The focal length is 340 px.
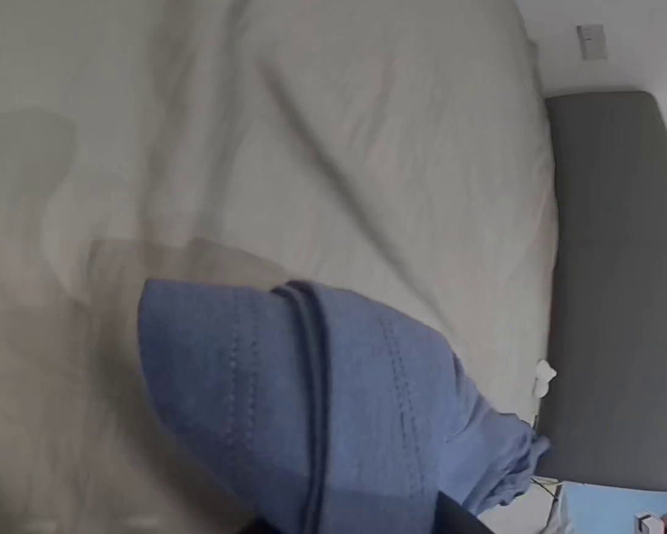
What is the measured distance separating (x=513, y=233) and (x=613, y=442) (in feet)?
2.446

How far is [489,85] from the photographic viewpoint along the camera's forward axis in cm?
42.4

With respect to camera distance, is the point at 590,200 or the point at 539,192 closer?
the point at 539,192

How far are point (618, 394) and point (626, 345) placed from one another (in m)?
0.147

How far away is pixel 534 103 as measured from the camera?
0.807 metres

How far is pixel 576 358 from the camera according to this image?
82.2cm

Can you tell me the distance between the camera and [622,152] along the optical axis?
0.915 metres

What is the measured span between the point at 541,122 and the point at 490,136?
2.304 feet

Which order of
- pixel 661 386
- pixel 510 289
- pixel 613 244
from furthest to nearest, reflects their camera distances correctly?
pixel 613 244, pixel 661 386, pixel 510 289

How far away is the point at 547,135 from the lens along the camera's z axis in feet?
3.221

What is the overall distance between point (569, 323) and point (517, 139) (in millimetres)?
649

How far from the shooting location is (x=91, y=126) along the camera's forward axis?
0.334 ft

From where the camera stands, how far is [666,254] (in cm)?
72.3

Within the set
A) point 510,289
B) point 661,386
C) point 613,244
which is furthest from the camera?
point 613,244

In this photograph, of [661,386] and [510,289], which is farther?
[661,386]

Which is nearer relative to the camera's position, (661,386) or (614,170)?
(661,386)

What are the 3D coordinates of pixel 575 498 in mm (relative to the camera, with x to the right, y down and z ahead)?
(785, 737, 755)

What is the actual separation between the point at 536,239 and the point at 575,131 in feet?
2.656

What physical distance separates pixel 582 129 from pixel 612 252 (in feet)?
1.774

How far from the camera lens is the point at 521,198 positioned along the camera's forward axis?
0.536 meters

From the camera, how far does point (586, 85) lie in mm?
1069

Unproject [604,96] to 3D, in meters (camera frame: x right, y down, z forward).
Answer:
(1.066, -0.758, 1.023)

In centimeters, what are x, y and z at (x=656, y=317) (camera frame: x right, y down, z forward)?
(92.9, 10.8, 69.1)
